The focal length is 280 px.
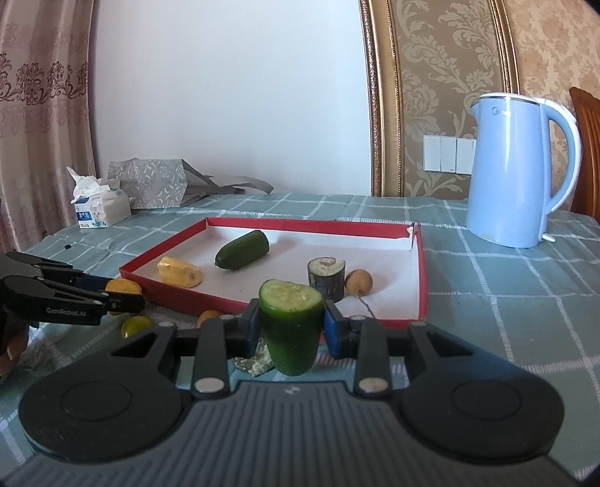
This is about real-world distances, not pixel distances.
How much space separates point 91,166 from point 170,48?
697 mm

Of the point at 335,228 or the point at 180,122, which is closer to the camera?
the point at 335,228

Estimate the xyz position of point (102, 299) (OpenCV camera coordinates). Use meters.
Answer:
(-0.158, 0.053, 0.193)

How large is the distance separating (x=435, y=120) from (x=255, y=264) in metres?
0.56

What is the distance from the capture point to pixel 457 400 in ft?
0.15

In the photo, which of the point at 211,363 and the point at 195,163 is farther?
the point at 195,163

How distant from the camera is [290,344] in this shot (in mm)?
120

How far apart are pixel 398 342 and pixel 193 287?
261 mm

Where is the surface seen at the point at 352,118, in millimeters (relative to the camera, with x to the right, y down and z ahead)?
(173, -334, 727)

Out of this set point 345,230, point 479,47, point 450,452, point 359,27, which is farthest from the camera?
point 359,27

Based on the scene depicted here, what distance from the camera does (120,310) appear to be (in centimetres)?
21.5

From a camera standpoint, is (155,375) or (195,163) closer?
(155,375)

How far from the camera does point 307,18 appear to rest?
2.114 feet

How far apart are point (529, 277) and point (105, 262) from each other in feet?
2.00

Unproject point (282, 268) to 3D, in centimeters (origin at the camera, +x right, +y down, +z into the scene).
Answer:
(-1.0, 3.7, 32.8)

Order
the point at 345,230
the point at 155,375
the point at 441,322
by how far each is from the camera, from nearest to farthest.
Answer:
1. the point at 155,375
2. the point at 441,322
3. the point at 345,230

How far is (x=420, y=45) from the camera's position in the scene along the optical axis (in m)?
0.51

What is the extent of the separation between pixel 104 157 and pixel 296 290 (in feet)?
4.55

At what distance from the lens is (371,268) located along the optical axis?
0.31 m

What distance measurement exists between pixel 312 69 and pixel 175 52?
21.18 inches

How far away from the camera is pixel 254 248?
0.34 metres

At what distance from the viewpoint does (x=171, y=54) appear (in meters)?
0.81

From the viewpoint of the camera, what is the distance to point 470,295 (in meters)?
0.24
